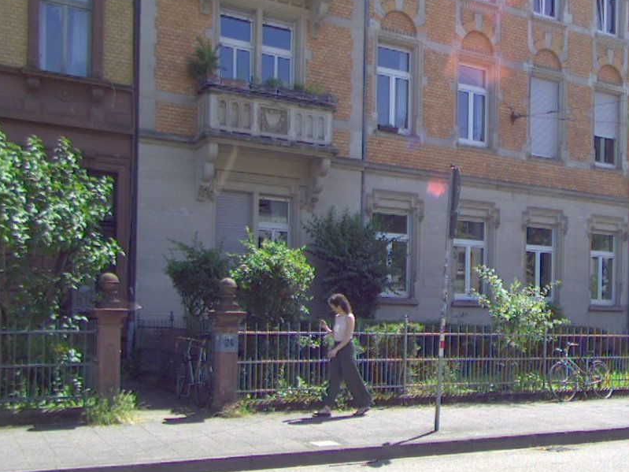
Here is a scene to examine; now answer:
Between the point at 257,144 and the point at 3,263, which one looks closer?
the point at 3,263

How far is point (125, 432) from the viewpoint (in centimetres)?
893

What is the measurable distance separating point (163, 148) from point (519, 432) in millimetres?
10159

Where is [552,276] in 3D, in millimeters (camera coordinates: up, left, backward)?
(-1112, -6878, -21849)

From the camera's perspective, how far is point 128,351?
15.8 metres

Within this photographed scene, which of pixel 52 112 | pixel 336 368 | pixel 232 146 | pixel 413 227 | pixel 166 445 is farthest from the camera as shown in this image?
pixel 413 227

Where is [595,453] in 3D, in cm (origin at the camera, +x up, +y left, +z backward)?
(-239, -323, -845)

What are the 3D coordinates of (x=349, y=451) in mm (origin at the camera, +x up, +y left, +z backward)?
(-2441, -424, -9004)

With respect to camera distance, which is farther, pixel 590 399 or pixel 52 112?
pixel 52 112

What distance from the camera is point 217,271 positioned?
13873 mm

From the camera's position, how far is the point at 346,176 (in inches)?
747

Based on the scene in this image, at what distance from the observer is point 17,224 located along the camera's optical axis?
1048cm

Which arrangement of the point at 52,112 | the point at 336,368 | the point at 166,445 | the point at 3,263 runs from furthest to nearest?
the point at 52,112 > the point at 3,263 > the point at 336,368 > the point at 166,445

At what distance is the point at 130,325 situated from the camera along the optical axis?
54.0 ft

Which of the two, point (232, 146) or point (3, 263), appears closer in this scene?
point (3, 263)

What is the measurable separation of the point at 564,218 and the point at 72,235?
50.1 ft

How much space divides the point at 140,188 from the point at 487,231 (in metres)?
9.33

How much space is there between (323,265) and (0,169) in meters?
8.69

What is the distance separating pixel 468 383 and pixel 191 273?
514 centimetres

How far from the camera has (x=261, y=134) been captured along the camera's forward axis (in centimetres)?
1707

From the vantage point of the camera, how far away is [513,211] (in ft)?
69.9

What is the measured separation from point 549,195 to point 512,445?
1378 cm

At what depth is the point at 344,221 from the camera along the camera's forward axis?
59.1 ft
